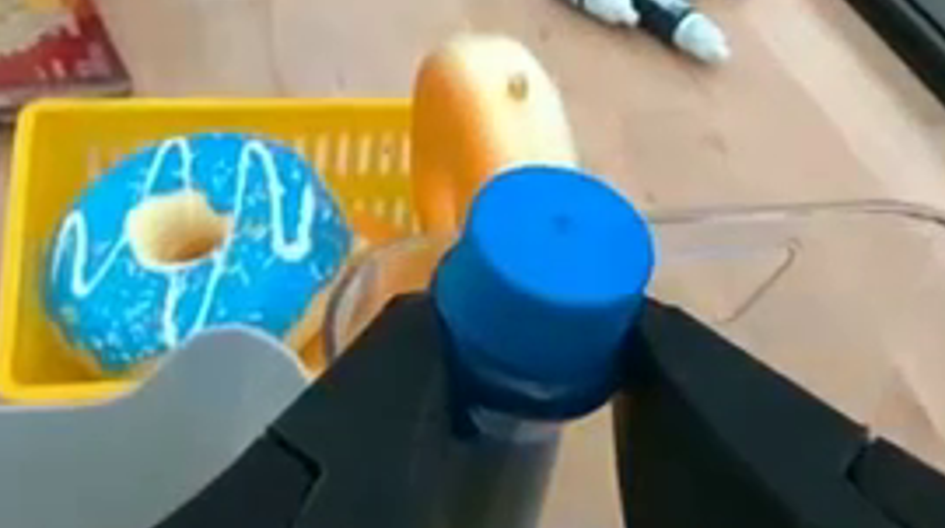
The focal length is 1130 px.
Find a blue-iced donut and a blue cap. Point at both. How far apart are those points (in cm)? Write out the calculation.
Blue-iced donut: at (204, 243), depth ~ 30.3 cm
Blue cap: at (544, 267), depth ~ 8.9 cm
Difference across the image ~ 6.9 cm
Depth difference = 30.3 - 8.9 = 21.4 cm
Distance = sqrt(difference across the image**2 + depth difference**2) = sqrt(6.9**2 + 21.4**2) = 22.5 cm
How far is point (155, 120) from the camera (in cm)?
33.7
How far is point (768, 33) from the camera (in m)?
0.54
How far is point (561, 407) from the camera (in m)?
0.09
